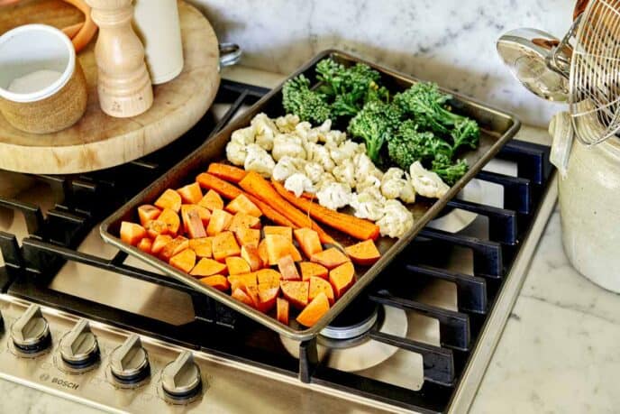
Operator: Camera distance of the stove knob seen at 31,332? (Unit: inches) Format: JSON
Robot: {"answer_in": 59.1}
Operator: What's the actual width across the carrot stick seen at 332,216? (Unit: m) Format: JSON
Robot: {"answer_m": 0.019}
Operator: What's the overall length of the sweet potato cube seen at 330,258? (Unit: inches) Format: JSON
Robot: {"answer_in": 1.7}
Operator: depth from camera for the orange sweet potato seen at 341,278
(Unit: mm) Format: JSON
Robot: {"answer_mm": 1519}
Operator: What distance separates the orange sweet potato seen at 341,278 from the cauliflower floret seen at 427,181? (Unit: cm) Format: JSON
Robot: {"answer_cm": 19.9}
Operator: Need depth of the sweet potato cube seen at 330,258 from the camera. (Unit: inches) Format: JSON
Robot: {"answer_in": 60.9}
